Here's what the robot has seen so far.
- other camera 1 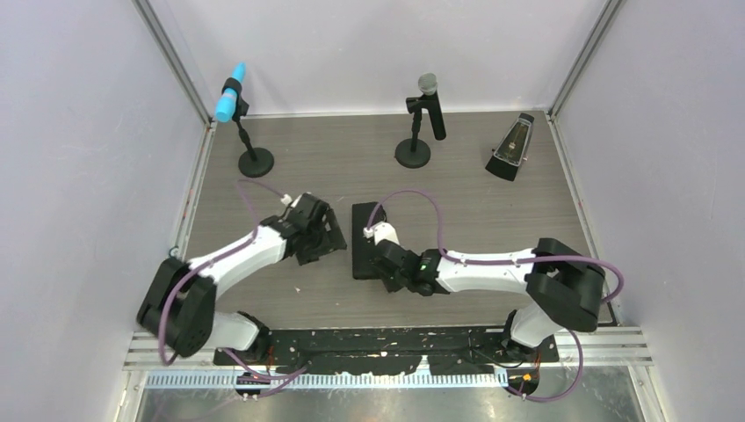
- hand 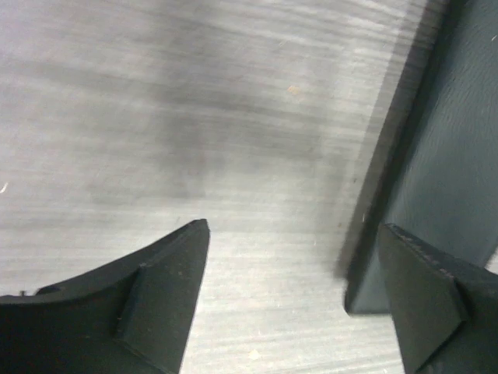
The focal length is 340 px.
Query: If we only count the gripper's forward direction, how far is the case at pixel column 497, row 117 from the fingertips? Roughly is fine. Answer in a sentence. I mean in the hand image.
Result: The along-axis distance from the fingertips to the case at pixel column 497, row 117 works out to 3 inches.
